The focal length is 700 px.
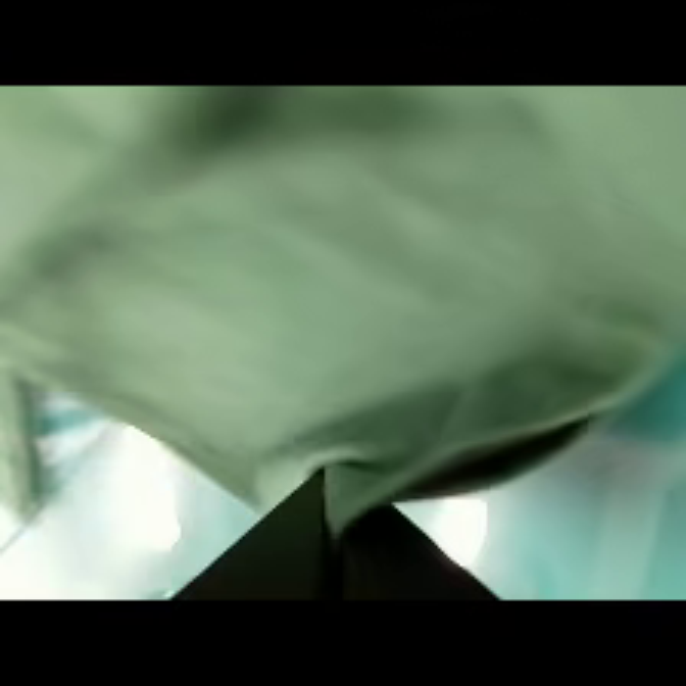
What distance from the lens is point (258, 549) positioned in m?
0.122

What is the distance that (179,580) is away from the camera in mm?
271

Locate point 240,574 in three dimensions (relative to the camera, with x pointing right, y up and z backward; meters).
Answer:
(-0.009, -0.031, -0.113)

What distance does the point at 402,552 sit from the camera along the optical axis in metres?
0.120

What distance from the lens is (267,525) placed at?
0.442 feet

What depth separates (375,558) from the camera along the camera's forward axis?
0.118 meters

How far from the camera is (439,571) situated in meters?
0.113

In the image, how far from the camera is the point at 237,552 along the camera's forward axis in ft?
0.399

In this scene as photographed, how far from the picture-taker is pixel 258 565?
11.6cm

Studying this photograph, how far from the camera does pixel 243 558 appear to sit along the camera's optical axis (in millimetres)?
118

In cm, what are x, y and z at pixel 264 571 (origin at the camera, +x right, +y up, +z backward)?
(-0.5, -3.1, -11.3)

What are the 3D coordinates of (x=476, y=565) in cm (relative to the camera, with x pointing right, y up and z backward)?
(4.7, -4.9, -18.6)
